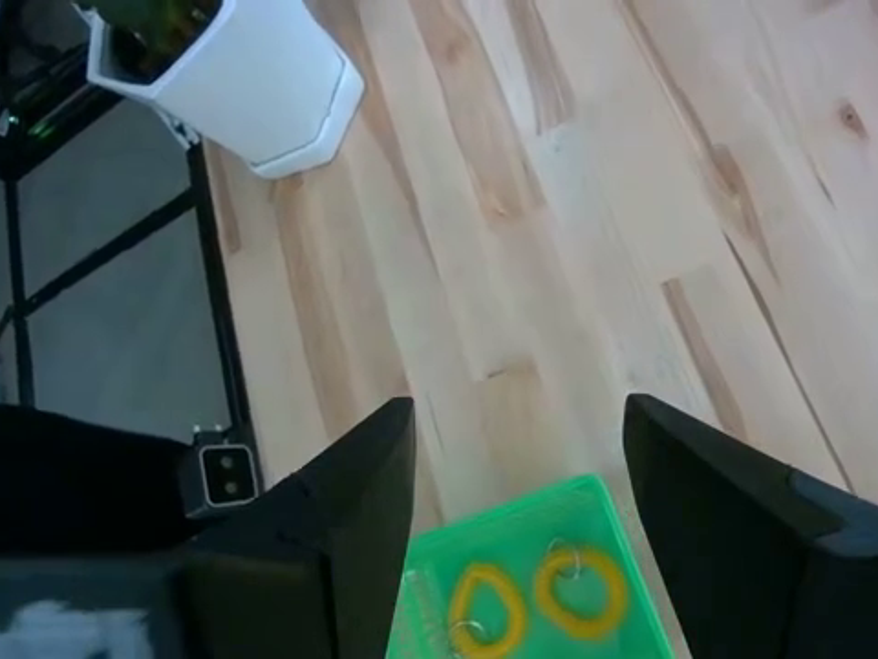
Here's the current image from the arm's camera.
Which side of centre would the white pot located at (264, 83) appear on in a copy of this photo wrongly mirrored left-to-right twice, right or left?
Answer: Left
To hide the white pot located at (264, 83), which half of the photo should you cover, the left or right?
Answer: Left
